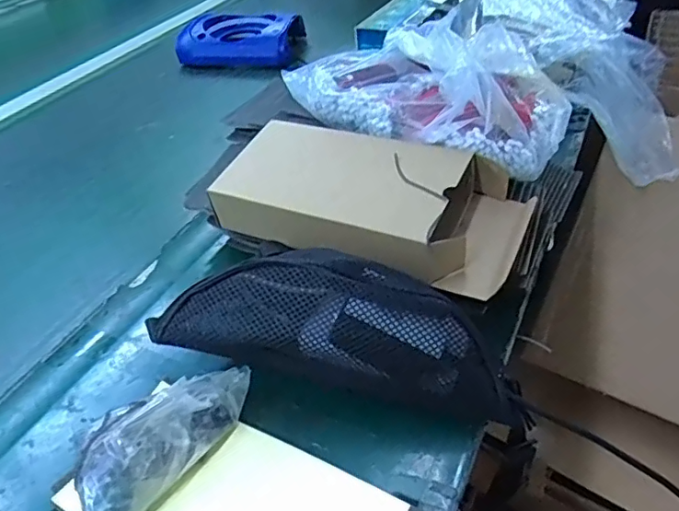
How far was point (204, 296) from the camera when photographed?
1.458 feet

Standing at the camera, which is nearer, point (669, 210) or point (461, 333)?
point (461, 333)

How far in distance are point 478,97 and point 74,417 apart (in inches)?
17.59

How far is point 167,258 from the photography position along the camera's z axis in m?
0.629

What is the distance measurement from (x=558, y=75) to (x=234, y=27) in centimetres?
60.5

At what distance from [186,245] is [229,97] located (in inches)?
16.87

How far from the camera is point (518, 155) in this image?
1.690 feet

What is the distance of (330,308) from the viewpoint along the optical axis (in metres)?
0.434

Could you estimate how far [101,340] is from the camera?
1.787 ft

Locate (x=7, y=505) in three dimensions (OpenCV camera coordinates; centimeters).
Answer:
(-25.1, 18.9, 42.3)

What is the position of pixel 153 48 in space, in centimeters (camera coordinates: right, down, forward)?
(-34.2, -37.9, 103.3)

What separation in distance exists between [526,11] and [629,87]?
0.532ft

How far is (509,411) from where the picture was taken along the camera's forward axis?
42.3 cm

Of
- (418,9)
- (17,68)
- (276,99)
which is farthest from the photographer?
(17,68)

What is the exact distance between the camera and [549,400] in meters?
0.874

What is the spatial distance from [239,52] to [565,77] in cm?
56.0

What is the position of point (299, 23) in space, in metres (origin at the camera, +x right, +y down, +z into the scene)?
(-0.075, -0.434, 1.053)

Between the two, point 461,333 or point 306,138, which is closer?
point 461,333

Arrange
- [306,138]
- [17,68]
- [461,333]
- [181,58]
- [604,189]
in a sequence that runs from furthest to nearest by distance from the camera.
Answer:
[17,68] > [181,58] > [604,189] > [306,138] > [461,333]

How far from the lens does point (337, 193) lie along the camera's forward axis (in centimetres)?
54.0

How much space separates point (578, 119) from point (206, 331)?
1.913 ft

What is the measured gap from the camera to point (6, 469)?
44.7 centimetres

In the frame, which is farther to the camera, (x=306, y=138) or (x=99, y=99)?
(x=99, y=99)
